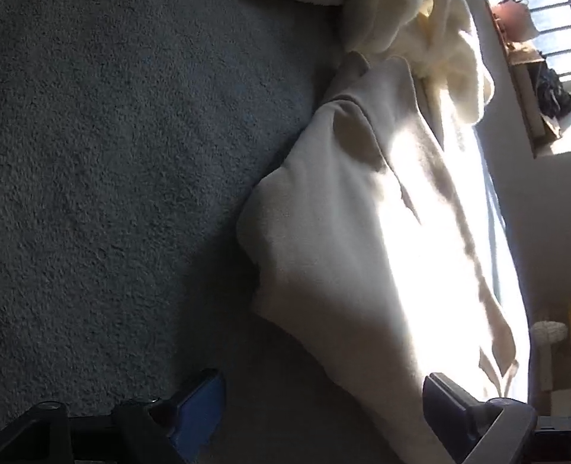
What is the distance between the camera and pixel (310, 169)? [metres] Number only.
0.200
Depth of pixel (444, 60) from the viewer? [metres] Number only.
0.451
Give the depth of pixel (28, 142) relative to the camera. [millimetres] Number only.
117
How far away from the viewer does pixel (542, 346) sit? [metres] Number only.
1.236
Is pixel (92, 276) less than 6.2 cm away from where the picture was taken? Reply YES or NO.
NO
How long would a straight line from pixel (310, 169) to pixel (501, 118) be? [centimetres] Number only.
161.8
